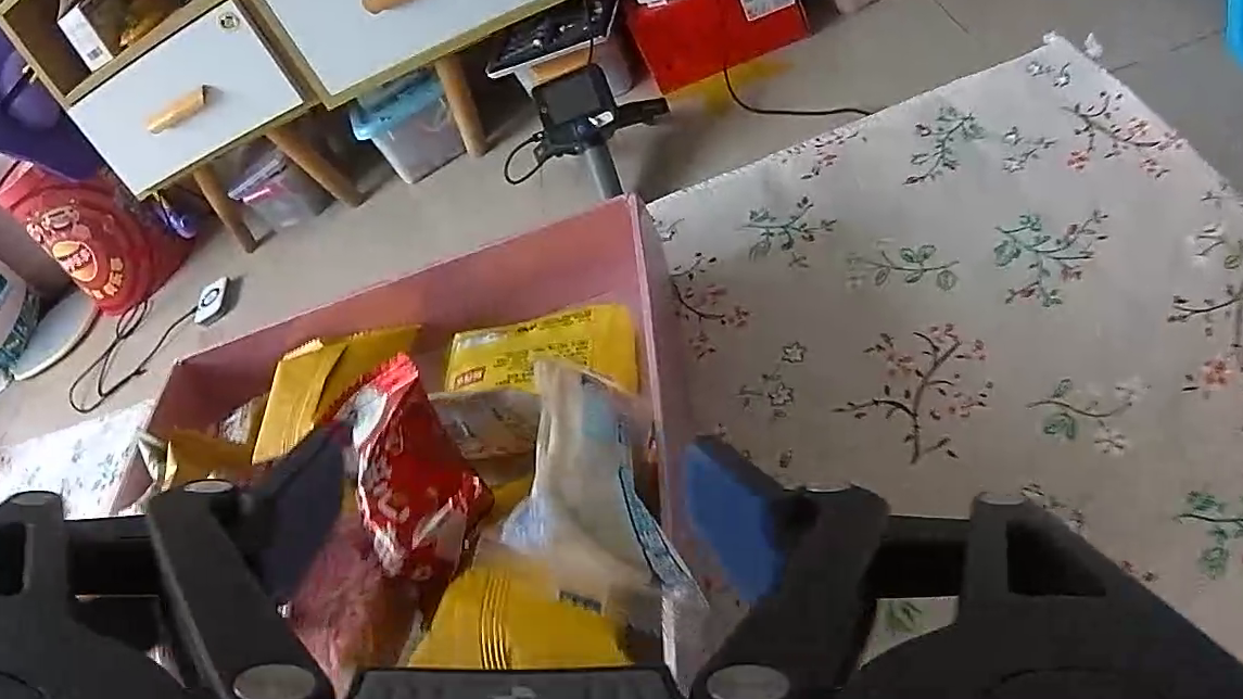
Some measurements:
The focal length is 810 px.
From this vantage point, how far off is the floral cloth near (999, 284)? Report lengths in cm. The distance from the camera to the floral cloth near (999, 284) is 24.9 cm.
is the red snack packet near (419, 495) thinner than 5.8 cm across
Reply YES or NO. YES.
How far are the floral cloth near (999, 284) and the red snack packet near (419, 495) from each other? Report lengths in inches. The segment joining the floral cloth near (999, 284) and the red snack packet near (419, 495) has a length of 8.2 in.
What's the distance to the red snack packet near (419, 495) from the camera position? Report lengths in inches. In this image, the depth of the red snack packet near (419, 495) is roughly 8.5 in.
